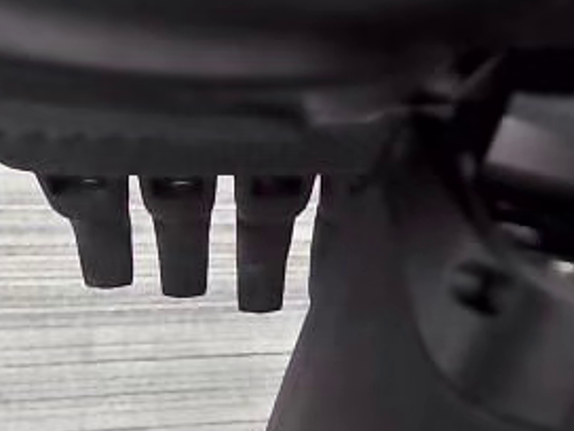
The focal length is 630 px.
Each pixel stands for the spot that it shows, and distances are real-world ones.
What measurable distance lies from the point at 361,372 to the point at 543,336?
0.068 feet

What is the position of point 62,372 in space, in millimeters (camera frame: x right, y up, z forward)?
(-221, -154, 598)

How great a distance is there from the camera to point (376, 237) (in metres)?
0.07

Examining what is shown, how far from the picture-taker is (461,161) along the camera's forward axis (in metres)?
0.07

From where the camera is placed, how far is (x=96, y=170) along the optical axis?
80 mm

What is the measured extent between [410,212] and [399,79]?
0.01 m

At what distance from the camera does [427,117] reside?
69mm

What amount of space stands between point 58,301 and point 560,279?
630mm

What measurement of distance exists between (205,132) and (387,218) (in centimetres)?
2.2

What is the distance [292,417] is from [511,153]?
4.4 centimetres

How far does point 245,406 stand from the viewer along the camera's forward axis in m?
0.63

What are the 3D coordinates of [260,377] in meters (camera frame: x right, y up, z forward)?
(-0.027, -0.169, 0.650)

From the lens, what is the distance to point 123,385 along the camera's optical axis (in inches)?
23.97

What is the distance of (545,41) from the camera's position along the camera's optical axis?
56 mm

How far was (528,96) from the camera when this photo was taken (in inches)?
2.39

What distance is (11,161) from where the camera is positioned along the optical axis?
79mm

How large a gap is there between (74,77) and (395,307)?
0.128ft

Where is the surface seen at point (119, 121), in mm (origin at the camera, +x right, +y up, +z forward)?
(-17, 10, 66)
